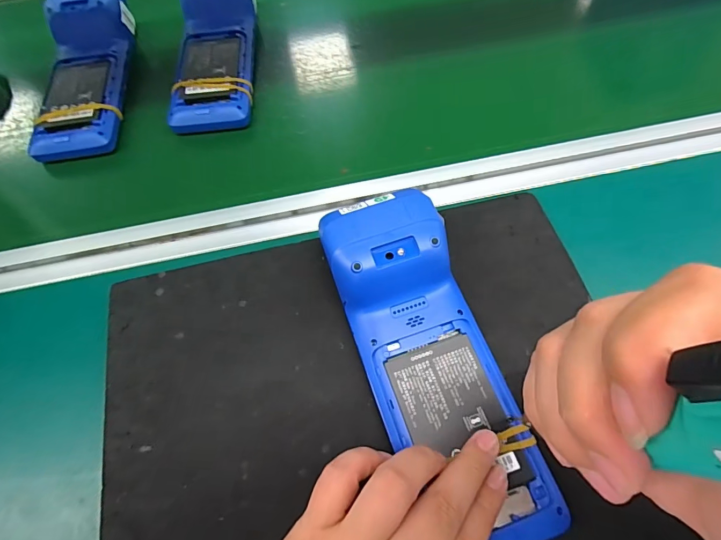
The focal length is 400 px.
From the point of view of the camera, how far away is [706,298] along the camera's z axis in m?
0.10

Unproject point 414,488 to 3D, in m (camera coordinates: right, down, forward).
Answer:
(0.025, 0.103, 0.192)

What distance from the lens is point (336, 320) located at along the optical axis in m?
0.29

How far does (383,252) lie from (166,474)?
0.20 metres

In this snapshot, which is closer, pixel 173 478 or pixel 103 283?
pixel 173 478

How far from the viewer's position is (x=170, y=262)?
1.068 feet

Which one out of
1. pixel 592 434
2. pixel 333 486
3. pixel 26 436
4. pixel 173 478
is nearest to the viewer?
pixel 592 434

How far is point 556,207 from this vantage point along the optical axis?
1.132ft

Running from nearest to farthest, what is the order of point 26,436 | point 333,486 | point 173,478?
point 333,486 → point 173,478 → point 26,436

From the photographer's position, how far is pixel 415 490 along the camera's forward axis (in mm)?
192

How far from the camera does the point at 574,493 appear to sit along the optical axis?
240 millimetres

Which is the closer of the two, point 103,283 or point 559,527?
point 559,527

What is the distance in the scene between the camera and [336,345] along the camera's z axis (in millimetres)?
285

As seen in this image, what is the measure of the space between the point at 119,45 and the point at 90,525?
0.47m

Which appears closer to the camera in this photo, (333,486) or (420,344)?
(333,486)

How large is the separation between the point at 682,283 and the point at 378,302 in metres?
0.18

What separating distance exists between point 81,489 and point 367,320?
215 mm

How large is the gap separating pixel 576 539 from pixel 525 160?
29.1 cm

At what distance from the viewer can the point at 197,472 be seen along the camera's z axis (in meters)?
0.25

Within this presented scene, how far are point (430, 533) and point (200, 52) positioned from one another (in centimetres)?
48.0

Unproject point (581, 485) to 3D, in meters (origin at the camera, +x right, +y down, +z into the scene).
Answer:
(0.129, 0.127, 0.242)

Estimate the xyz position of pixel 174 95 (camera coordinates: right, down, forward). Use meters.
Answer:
(-0.189, -0.177, 0.397)

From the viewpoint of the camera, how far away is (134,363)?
0.28 meters
